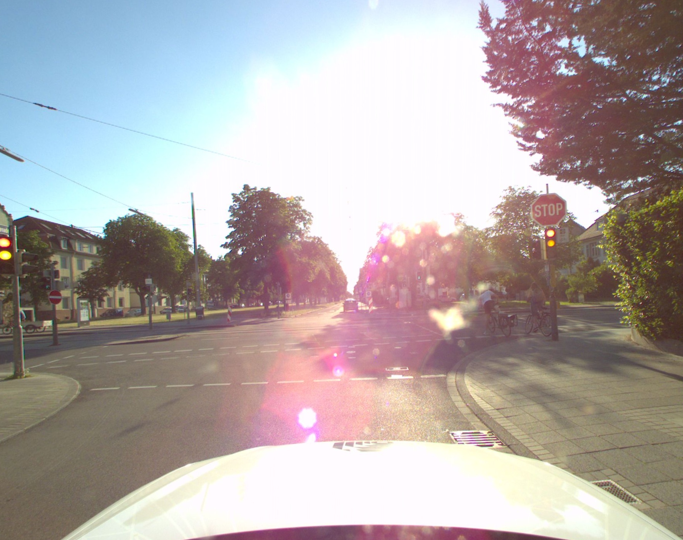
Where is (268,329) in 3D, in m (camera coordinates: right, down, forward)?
(-3.77, 3.07, 19.32)

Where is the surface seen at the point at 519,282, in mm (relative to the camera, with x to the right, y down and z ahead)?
(27515, 1897, 56158)

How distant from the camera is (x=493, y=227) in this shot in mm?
36647

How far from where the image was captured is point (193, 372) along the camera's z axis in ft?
27.6

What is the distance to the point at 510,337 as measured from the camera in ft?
39.3

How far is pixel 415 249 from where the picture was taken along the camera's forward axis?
32.8 meters

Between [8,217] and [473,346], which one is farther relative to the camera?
[8,217]

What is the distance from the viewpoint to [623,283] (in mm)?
8447

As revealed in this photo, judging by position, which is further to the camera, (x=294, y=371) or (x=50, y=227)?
(x=50, y=227)

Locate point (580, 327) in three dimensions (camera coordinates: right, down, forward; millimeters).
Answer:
(9024, 2153, 13451)

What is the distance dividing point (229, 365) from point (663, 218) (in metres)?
9.53

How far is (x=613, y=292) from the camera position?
8.67 m

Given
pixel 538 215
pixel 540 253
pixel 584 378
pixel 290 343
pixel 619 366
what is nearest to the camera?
pixel 584 378

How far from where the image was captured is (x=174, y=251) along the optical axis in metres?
59.6

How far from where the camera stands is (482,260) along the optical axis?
106ft

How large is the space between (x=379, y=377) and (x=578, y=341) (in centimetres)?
584

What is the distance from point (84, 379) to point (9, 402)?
80.8 inches

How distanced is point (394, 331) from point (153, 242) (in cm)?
5392

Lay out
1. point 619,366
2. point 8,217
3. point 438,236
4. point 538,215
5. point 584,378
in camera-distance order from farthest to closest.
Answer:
1. point 8,217
2. point 438,236
3. point 538,215
4. point 619,366
5. point 584,378

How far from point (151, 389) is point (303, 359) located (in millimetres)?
3722

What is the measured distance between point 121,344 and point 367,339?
32.3 ft

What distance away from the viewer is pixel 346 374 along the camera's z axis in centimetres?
739

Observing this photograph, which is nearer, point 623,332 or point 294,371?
point 294,371
